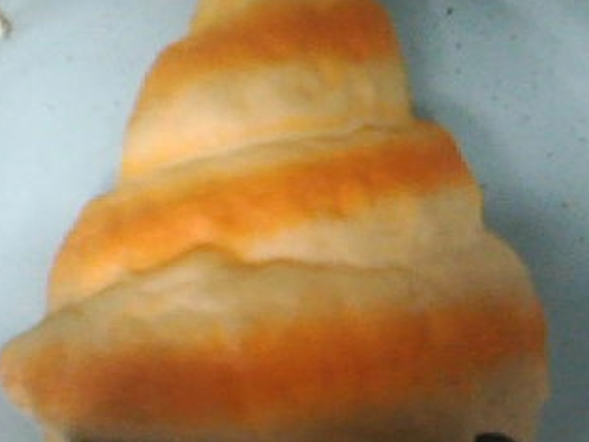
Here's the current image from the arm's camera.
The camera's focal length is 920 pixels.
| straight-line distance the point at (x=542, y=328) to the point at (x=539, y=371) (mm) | 7 |
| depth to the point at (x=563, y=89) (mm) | 175 |
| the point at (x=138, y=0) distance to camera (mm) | 165 |
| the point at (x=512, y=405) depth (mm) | 137 |
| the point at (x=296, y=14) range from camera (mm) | 141 |
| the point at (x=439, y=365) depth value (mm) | 127 |
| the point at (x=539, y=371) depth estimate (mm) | 143 |
